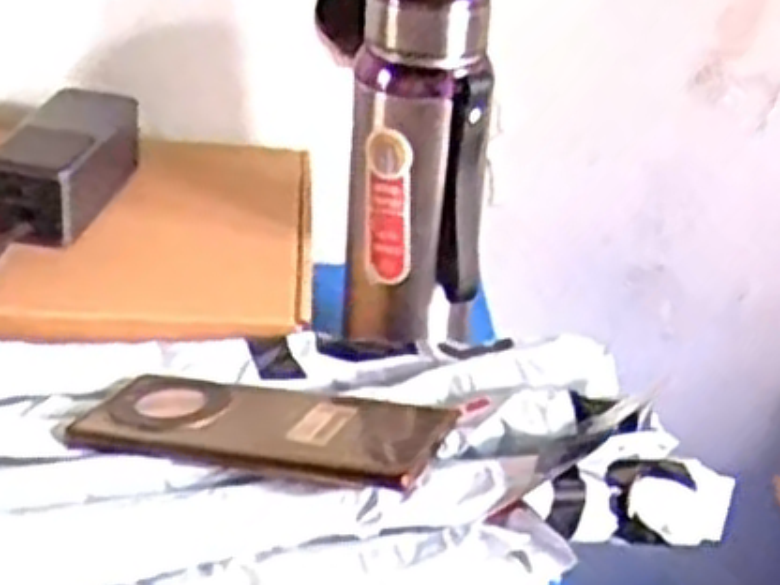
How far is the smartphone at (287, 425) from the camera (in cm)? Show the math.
Opposite edges: (88, 410), (438, 450)
Actual size across the line of sight ≈ 16.0 cm
Apparent size = √((438 − 88)² + (450 − 410)²) = 352 px
Focal length ≈ 1300 px
Depth = focal length × actual size / apparent size = 1300 × 16.0 / 352 = 59.1 cm
